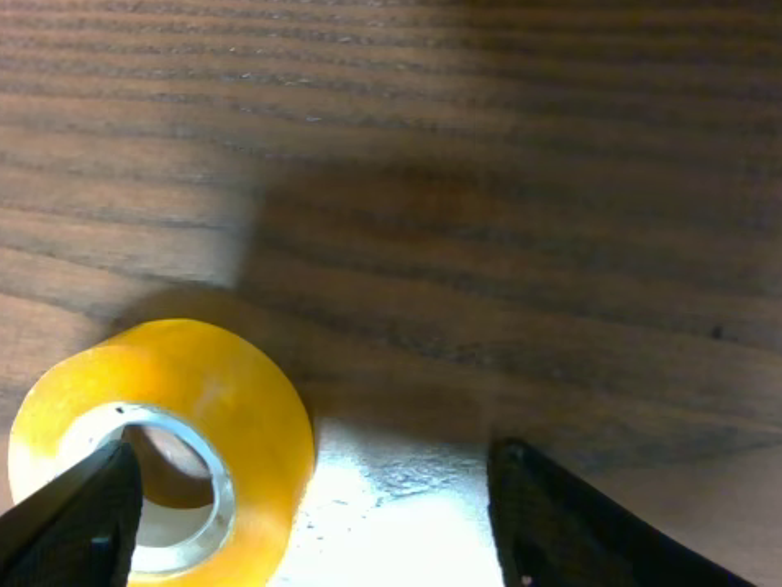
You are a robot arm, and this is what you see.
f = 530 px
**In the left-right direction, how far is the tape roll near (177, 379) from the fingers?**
left 23 mm

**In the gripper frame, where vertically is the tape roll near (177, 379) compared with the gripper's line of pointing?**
up 20 mm

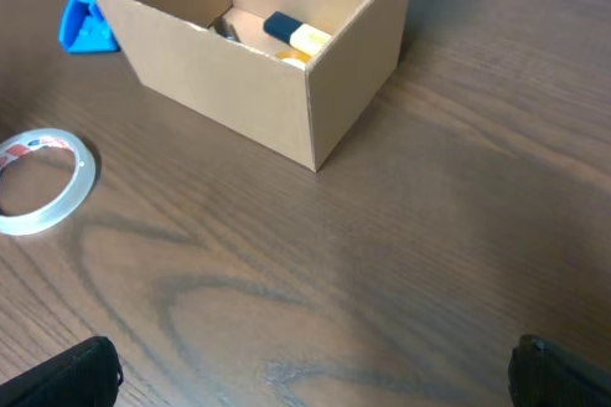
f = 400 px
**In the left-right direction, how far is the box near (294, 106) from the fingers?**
left 12 mm

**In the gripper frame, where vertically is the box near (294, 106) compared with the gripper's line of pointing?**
up 32 mm

